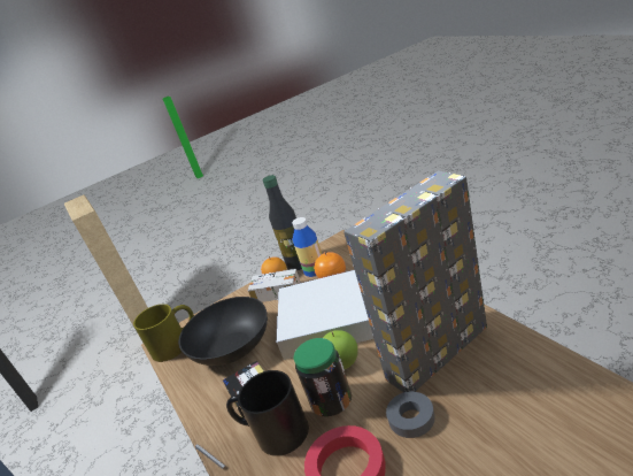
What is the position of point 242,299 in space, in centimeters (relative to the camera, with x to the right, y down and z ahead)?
(-15.5, 13.0, 110.0)

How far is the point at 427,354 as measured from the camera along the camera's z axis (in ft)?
2.71

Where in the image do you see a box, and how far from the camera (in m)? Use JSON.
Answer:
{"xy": [271, 284], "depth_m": 1.140}

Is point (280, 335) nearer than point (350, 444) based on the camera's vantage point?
No

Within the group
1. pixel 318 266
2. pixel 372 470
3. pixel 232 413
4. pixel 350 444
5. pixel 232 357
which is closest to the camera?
pixel 372 470

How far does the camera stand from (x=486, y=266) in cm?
233.7

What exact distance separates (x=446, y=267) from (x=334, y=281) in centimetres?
32.3

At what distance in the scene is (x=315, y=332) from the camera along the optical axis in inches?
37.40

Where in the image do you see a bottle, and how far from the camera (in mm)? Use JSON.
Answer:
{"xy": [282, 222], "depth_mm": 1170}

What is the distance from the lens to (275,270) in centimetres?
118.4

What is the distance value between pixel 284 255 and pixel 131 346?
163.6 cm

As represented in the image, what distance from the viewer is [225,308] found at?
43.76 inches

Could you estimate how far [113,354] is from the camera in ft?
8.32

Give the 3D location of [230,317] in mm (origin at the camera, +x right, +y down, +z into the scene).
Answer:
(-183, 170, 1109)

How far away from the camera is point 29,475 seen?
2007 mm

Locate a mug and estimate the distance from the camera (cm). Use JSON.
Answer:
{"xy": [162, 334], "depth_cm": 104.6}

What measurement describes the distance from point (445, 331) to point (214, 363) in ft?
1.40

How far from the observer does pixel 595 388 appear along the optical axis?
2.456ft

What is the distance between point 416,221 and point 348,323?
293 millimetres

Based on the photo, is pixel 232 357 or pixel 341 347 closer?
pixel 341 347
